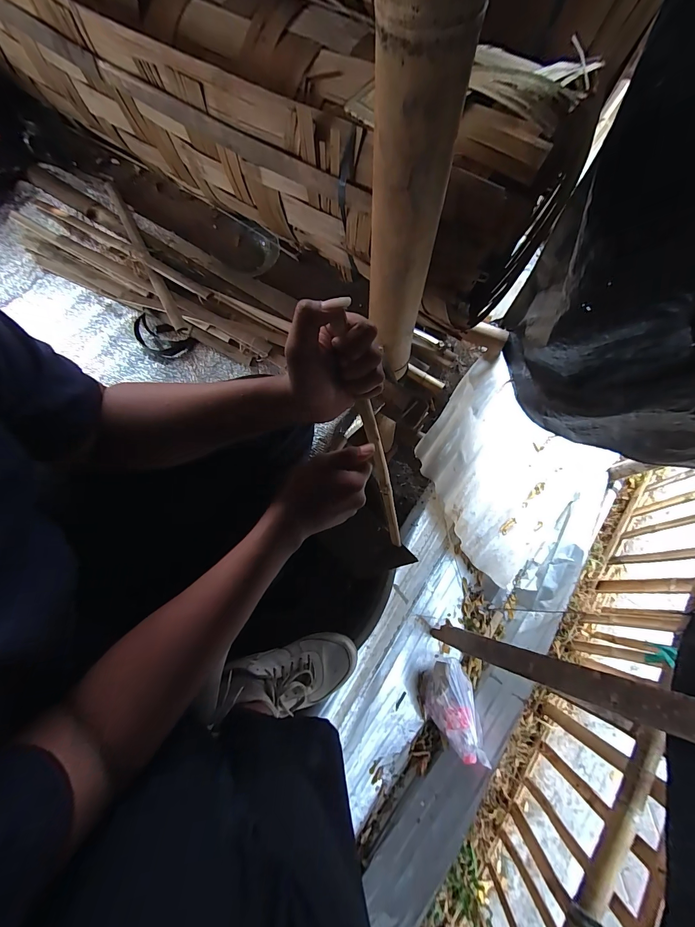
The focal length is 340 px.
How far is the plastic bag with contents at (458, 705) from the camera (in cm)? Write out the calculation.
Edge pixels: (440, 656), (466, 764)
Physical size ≈ 30.1 cm
Size in the image = √((466 - 440)² + (764 - 656)²) = 111 px
Distance from the camera = focal length × physical size / size in the image = 340 × 30.1 / 111 = 92.2 cm
